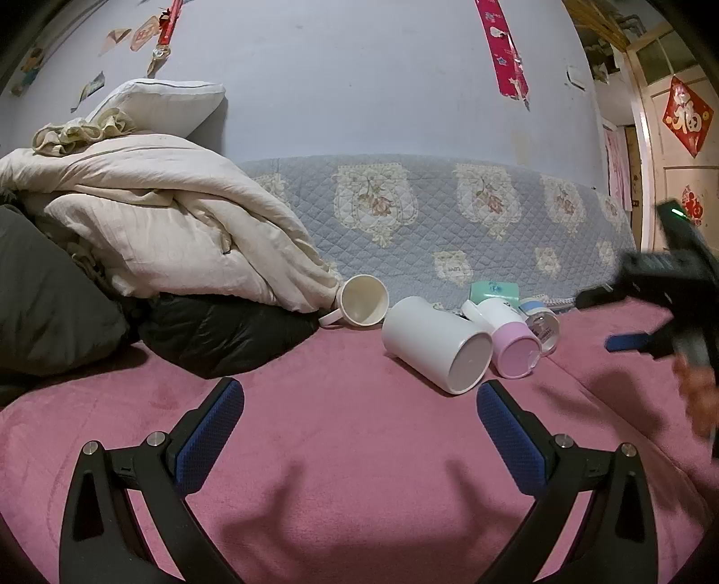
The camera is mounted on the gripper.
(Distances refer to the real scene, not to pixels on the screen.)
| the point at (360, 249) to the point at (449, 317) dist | 36 centimetres |
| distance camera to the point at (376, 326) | 45 centimetres |
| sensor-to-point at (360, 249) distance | 60 centimetres |
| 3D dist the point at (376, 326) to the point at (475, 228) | 37 centimetres |
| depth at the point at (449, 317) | 28 centimetres |
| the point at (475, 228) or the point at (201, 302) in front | the point at (201, 302) |
